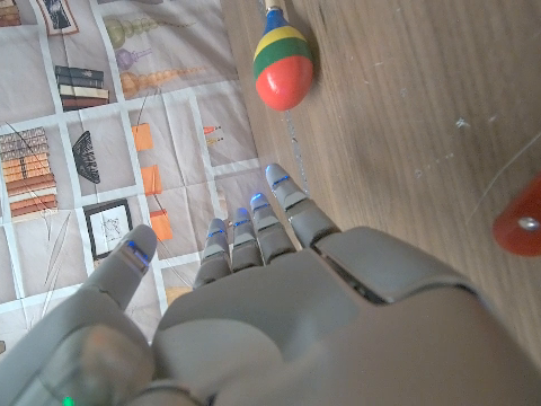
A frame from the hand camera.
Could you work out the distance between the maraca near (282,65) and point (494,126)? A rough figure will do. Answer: Around 0.15 m
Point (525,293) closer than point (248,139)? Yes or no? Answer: Yes
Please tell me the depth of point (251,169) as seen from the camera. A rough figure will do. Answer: Around 0.59 m
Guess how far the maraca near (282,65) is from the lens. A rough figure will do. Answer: Around 0.23 m
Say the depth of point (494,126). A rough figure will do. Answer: Around 0.12 m
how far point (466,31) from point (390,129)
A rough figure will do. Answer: Around 0.06 m
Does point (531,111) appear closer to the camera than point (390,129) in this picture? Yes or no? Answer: Yes
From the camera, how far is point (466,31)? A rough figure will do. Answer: Around 0.12 m
